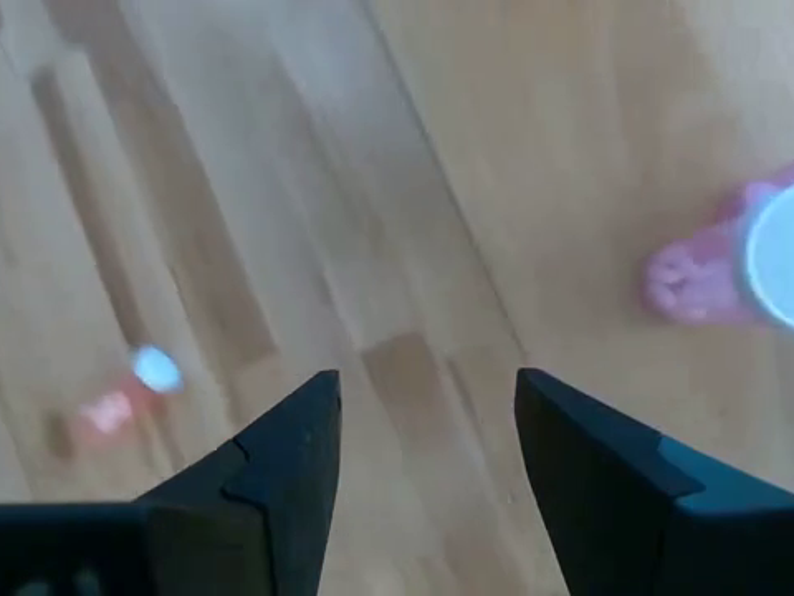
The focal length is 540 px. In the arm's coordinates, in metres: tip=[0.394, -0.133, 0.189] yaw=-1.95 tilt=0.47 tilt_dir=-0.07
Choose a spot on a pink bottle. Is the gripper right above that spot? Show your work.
Pink bottle: at (793, 264)
Going straight down, the gripper lands at: (459, 362)
Error right in the image ~ 0.060 m
Error up in the image ~ 0.022 m
Image right, in the arm's axes = (cos(yaw), sin(yaw)) = (cos(-1.95), sin(-1.95)) = (-0.370, -0.929)
Image up, in the arm's axes = (-sin(yaw), cos(yaw)) = (0.929, -0.370)
Move = error right * image right + error up * image up = 0.060 * (-0.370, -0.929) + 0.022 * (0.929, -0.370) = (-0.002, -0.064) m
Target = tip + move = (0.394, -0.133) + (-0.002, -0.064) = (0.392, -0.197) m
Length of the move = sqrt((-0.002)**2 + (-0.064)**2) = 0.064 m
Lined up (within 0.02 m)? 0.064 >= 0.02, so no
